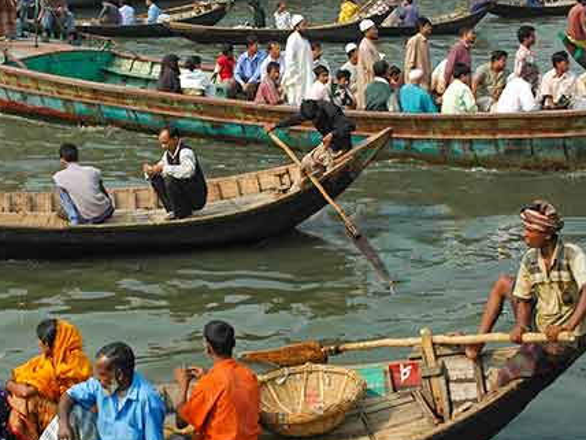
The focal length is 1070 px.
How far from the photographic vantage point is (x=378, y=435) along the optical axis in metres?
6.48

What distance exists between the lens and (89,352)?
8653mm

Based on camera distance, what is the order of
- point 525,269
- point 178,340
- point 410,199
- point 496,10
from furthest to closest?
point 496,10, point 410,199, point 178,340, point 525,269

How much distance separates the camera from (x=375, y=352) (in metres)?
8.64

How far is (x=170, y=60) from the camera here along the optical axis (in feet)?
50.1

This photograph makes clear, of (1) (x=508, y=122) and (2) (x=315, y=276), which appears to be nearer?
(2) (x=315, y=276)

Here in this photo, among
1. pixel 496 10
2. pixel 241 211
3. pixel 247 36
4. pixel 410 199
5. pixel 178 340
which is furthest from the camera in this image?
pixel 496 10

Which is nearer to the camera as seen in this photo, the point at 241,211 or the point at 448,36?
the point at 241,211

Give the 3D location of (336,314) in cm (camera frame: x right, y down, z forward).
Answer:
(38, 84, 959)

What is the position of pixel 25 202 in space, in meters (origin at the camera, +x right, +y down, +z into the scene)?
(-2.76, -0.18, 10.94)

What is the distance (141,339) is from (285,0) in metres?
26.0

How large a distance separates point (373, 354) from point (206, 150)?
7.10m

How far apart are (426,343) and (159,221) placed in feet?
15.0

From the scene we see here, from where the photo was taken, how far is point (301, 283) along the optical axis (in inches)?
405

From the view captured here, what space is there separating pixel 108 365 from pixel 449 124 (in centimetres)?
827

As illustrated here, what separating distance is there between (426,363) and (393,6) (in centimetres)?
2029

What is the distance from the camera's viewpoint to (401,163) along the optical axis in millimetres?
14027

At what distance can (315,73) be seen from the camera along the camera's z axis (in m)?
14.4

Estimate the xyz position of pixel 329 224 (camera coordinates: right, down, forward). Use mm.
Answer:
(396, 43, 11855)

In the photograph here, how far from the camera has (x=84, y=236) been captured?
1025cm

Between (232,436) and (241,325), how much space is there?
316 cm

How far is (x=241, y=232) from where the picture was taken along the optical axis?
10.8 m

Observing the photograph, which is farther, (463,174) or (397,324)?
(463,174)
